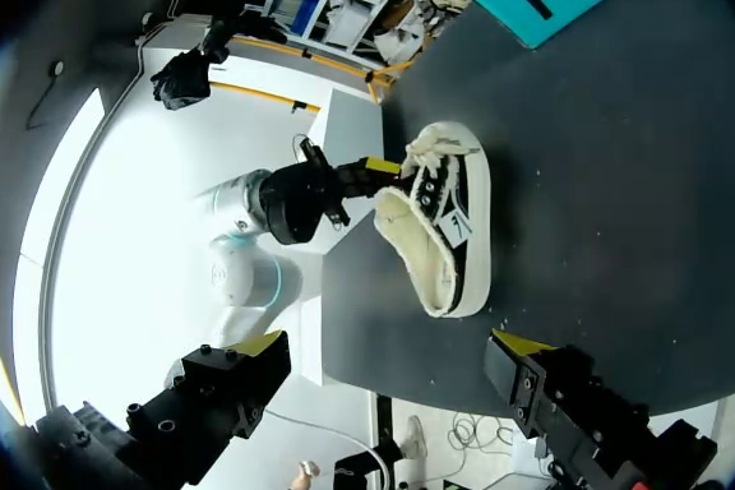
breadth of the shoe at (431, 216) ... 13.4 cm.
